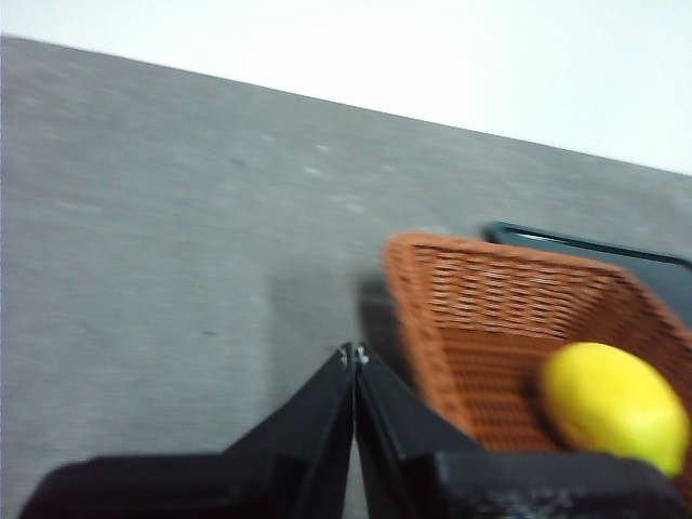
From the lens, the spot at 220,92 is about 65 cm away.
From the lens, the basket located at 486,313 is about 34 cm away.
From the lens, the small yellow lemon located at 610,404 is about 24 cm away.
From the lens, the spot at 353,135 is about 65 cm away.
